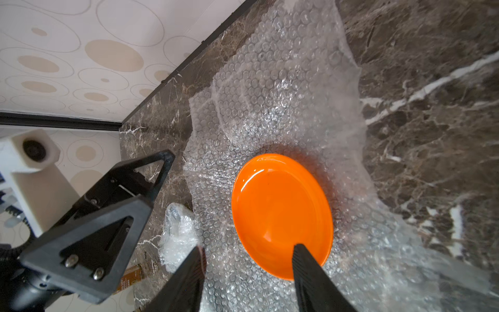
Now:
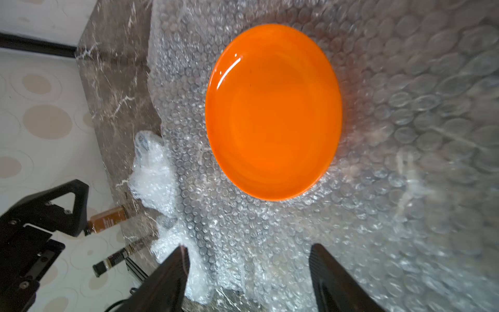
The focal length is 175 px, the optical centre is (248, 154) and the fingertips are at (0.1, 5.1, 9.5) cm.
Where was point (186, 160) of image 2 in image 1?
[212, 231]
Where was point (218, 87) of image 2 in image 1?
[243, 183]
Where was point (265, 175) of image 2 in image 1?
[276, 253]
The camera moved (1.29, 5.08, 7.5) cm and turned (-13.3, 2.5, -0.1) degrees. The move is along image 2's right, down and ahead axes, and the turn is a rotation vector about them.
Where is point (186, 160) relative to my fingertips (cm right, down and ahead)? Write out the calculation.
In image 1: (212, 231)
Lens distortion: small, but non-square pixels can throw off triangulation
Depth by eye ≈ 29.4 cm
Right of the camera = (x - centre x) * depth / focal length = (186 - 248) * 29.4 / 175 = -10.4 cm
Down from the camera = (y - centre y) * depth / focal length = (160 - 154) * 29.4 / 175 = 1.0 cm
From the fingertips = (right, down, depth) - fingertips = (-10.4, 1.0, 29.4) - (0.1, 5.1, 9.5) = (-10.5, -4.1, 19.9) cm
Between the fingers? no
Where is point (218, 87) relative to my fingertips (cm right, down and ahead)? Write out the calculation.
In image 1: (243, 183)
Lens distortion: small, but non-square pixels can throw off triangulation
Depth by eye ≈ 19.8 cm
Right of the camera ≈ -3.4 cm
Down from the camera ≈ -7.1 cm
From the fingertips = (right, down, depth) - fingertips = (-3.4, -7.1, 19.8) - (0.1, 5.1, 9.5) = (-3.5, -12.2, 10.3) cm
Between the fingers? no
